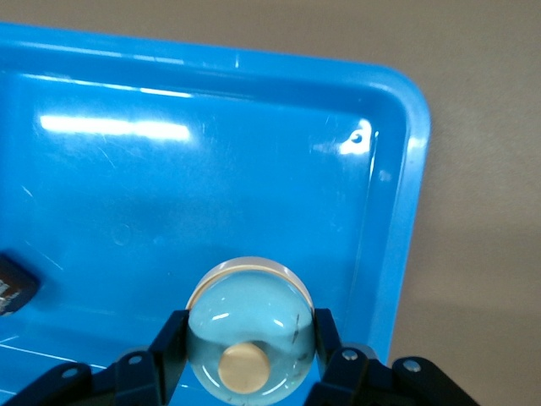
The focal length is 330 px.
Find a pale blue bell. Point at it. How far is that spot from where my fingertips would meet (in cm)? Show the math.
Where the fingertips would meet: pixel (250, 323), depth: about 16.4 cm
Pale blue bell: pixel (254, 297), depth: about 13.4 cm
Forward = object depth - fingertip depth = 13.4 - 16.4 = -3.0 cm
Right of the fingertips: about 0.3 cm
Down from the fingertips: about -2.2 cm
Distance = sqrt(forward^2 + right^2 + down^2) = sqrt((-3.0)^2 + 0.3^2 + (-2.2)^2) = 3.7 cm
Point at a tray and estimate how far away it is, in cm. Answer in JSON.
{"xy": [405, 211], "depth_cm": 19.2}
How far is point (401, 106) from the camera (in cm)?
18.8
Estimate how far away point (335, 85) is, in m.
0.191
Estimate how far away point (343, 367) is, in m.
0.106
